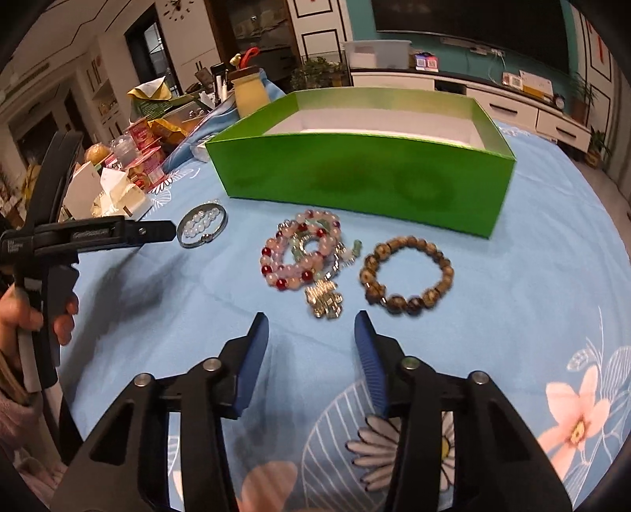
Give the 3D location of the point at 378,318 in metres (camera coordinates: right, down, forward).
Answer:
(0.040, 0.038, 0.140)

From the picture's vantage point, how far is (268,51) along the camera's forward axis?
2.50m

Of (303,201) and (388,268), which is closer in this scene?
(388,268)

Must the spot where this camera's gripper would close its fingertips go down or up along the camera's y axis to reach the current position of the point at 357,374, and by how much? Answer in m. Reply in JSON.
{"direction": "down", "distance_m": 0.028}

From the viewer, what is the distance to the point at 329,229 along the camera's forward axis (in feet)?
0.58

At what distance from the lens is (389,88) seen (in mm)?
266

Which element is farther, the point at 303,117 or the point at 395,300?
the point at 303,117

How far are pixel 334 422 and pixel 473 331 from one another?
9.6 cm

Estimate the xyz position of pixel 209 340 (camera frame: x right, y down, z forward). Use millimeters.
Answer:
(-70, 57, 148)

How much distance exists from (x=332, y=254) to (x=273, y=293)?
0.05 m

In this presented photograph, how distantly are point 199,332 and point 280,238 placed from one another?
0.10 meters

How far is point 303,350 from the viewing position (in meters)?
0.14

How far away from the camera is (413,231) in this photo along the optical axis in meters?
0.18

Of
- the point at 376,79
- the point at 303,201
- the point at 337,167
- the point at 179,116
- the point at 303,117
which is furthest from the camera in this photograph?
the point at 376,79

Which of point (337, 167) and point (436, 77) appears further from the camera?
point (436, 77)

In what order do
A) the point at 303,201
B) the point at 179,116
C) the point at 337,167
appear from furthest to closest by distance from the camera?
the point at 179,116, the point at 303,201, the point at 337,167

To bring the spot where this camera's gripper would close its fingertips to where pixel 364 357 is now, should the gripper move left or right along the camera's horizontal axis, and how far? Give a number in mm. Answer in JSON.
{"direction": "right", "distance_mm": 23}

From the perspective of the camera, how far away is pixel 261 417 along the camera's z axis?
0.11 metres

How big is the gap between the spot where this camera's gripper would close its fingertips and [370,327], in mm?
35

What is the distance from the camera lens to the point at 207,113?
42.3cm

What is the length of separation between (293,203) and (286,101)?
7.96 inches

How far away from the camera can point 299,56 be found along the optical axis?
1614mm

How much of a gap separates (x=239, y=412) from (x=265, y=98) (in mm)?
508

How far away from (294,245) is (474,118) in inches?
11.16

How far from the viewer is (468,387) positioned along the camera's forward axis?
0.06 metres

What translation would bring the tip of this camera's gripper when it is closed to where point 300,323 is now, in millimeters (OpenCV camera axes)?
(-8, 5, 18)

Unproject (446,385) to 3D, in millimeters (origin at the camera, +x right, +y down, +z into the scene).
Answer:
(48, 47, 69)
